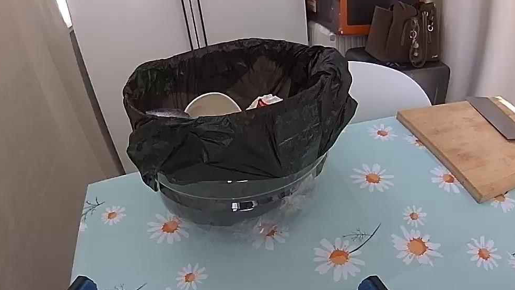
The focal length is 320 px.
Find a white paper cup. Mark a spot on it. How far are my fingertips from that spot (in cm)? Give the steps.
Where the fingertips would meet: at (226, 272), depth: about 13.1 cm
White paper cup: at (213, 102), depth: about 40.4 cm
Ahead = object depth - fingertip depth = 40.4 - 13.1 = 27.3 cm
Right of the fingertips: about -1.6 cm
Down from the fingertips: about -14.5 cm
Distance = sqrt(ahead^2 + right^2 + down^2) = sqrt(27.3^2 + (-1.6)^2 + (-14.5)^2) = 31.0 cm
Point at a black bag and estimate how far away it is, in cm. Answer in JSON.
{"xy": [268, 142], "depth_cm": 28.2}
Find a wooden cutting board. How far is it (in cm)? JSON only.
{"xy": [489, 163], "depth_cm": 40.7}
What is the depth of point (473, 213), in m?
0.362
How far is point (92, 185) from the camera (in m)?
0.537
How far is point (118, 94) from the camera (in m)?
1.352
